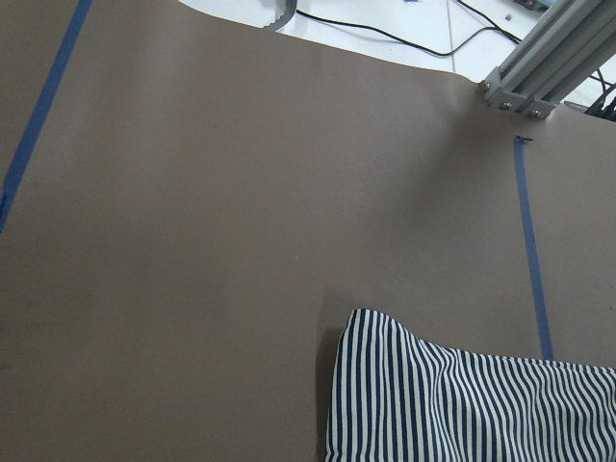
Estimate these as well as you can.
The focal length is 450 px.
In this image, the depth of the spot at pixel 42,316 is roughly twenty-seven centimetres.
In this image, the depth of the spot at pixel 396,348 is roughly thirty centimetres.
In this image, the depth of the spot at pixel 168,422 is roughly twenty-six centimetres.
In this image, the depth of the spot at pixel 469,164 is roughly forty centimetres.
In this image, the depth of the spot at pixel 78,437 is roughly twenty-five centimetres.
